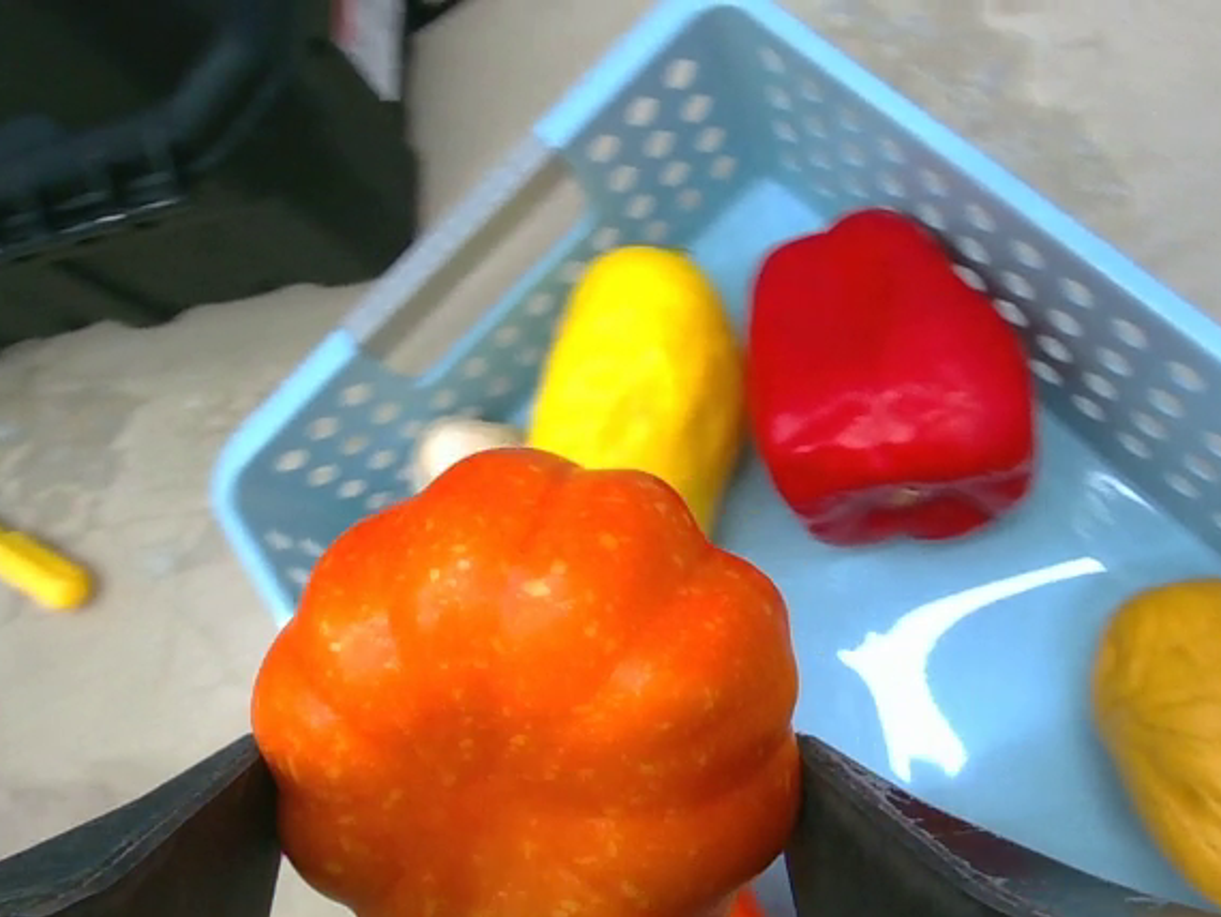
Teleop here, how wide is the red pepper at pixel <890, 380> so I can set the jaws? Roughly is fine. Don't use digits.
Sixty-seven millimetres
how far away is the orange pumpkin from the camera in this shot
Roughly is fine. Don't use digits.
One hundred ten millimetres
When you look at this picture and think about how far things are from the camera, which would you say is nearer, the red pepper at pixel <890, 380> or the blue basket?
The red pepper
